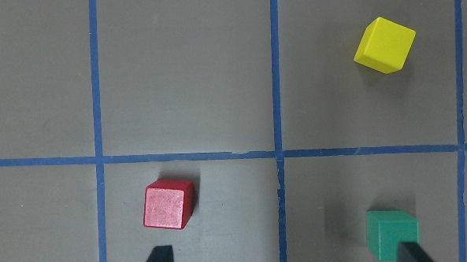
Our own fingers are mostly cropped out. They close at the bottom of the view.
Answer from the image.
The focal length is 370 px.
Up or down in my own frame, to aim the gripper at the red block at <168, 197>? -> It's down.
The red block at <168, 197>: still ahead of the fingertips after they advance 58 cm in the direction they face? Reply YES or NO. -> NO
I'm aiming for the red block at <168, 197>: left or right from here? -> The red block at <168, 197>? left.
